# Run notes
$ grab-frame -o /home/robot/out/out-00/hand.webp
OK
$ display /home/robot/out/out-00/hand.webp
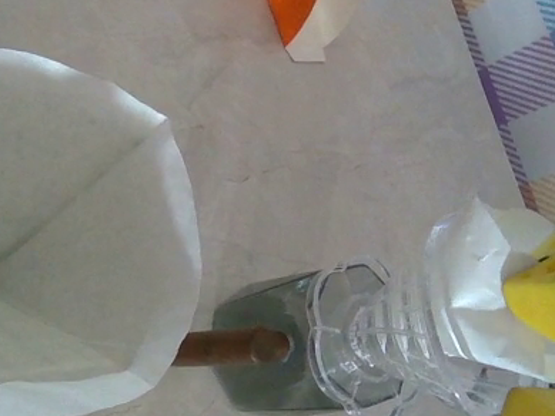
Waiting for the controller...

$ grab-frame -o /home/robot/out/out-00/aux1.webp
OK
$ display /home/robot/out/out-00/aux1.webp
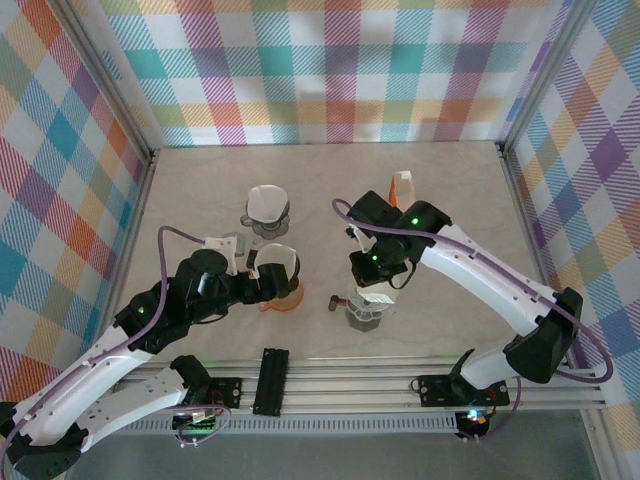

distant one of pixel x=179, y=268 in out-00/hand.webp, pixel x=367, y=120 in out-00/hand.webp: pixel x=367, y=120 in out-00/hand.webp
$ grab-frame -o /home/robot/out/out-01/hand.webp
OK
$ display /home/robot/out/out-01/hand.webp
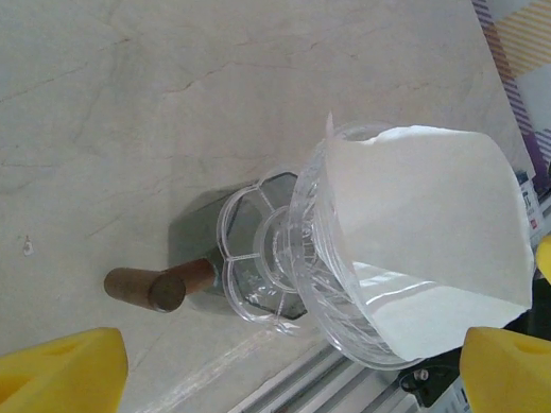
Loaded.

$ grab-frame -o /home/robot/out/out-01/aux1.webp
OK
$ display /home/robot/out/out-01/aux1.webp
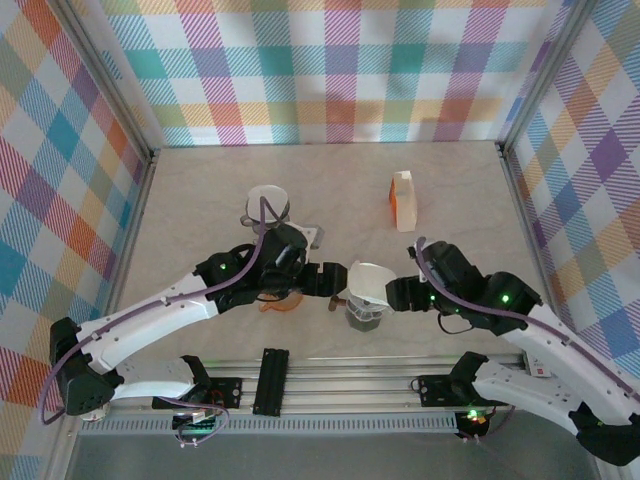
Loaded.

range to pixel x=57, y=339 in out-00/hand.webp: 17.5 centimeters
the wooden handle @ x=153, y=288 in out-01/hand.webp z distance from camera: 20.2 centimeters
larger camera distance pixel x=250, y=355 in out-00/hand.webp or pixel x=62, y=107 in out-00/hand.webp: pixel x=250, y=355 in out-00/hand.webp
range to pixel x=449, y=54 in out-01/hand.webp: 50.7 centimeters
